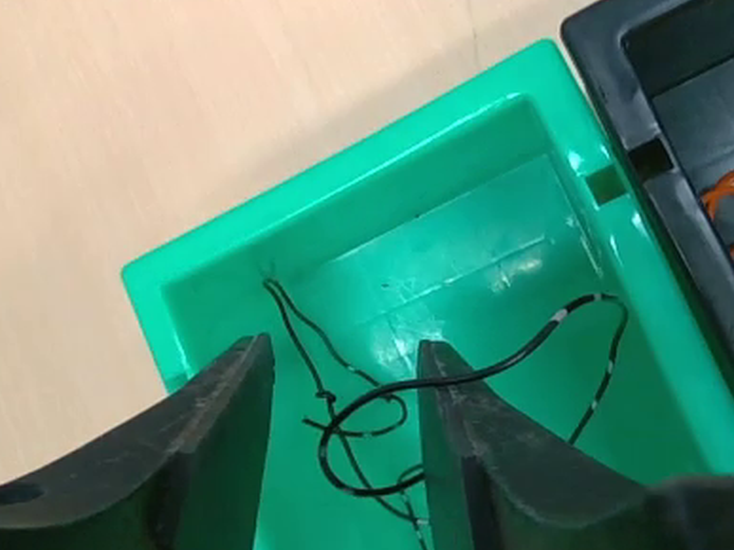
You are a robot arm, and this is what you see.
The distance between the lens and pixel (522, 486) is 7.6 cm.
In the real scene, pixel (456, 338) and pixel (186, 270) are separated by 9.6 cm, point to point.
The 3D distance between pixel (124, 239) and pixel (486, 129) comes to 16.5 cm.
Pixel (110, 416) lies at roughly 28.7 cm from the camera.
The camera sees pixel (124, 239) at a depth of 28.4 cm.
